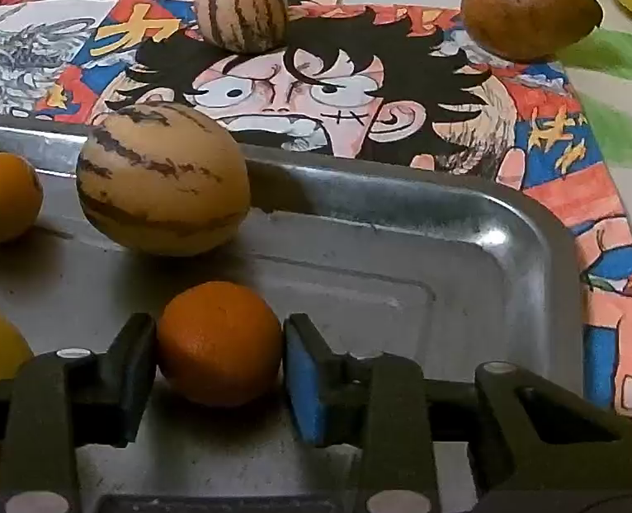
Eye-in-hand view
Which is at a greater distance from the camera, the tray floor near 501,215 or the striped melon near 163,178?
The tray floor.
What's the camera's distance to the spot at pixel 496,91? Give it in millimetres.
285mm.
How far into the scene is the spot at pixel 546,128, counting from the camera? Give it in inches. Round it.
10in.
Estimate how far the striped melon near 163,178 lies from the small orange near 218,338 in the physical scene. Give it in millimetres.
60mm.
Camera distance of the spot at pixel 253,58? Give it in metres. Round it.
0.31m.
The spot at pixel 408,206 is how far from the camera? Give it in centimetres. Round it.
21cm.
